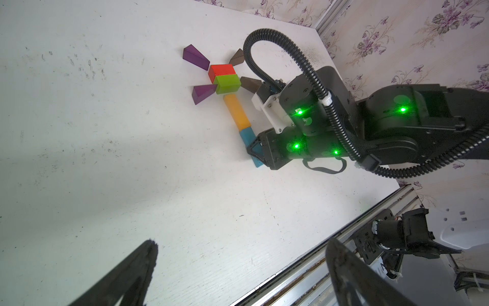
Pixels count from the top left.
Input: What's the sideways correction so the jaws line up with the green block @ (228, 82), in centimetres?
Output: 3.2 to the left
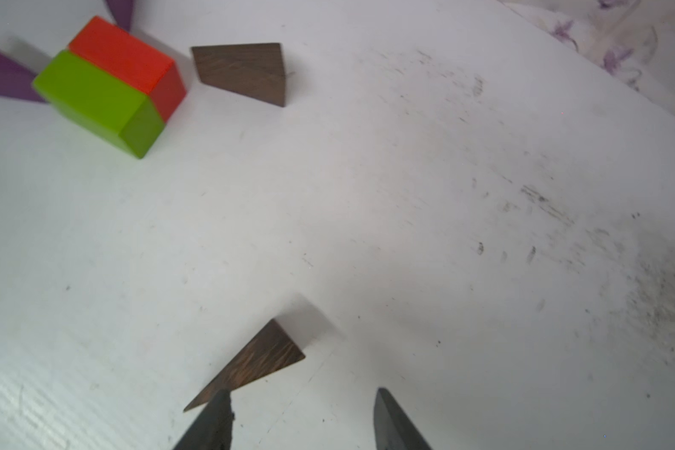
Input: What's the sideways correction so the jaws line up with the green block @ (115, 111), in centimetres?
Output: 10.8 to the left
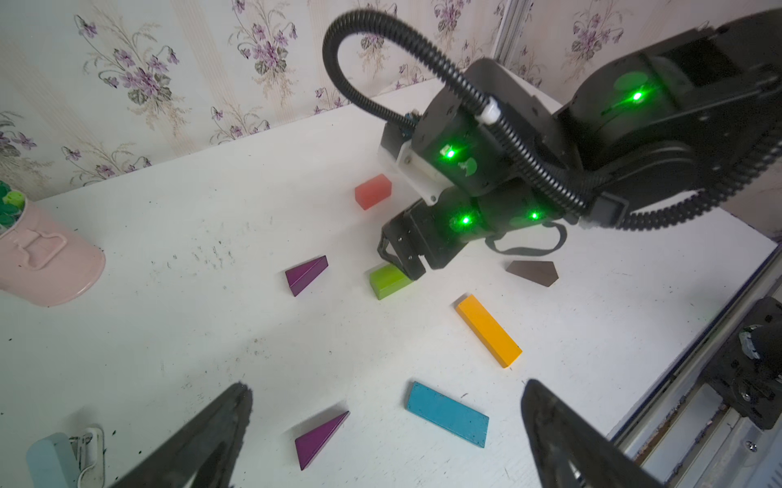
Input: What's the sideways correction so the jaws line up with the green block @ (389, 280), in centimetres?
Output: 0.4 to the right
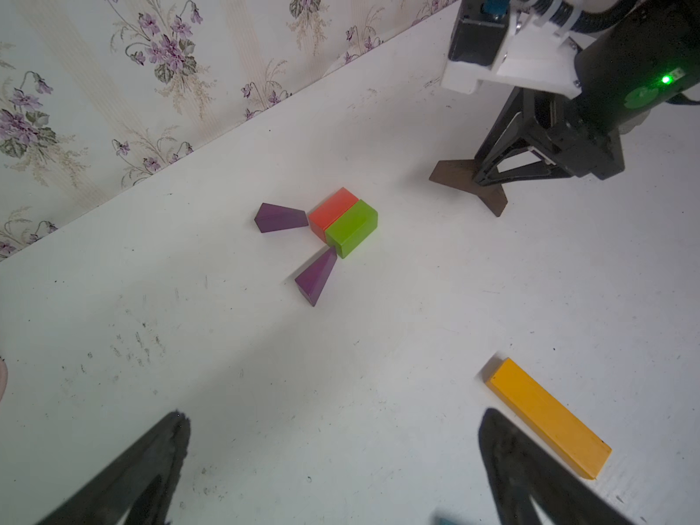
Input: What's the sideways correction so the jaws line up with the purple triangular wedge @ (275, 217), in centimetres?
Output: 7.1 to the left
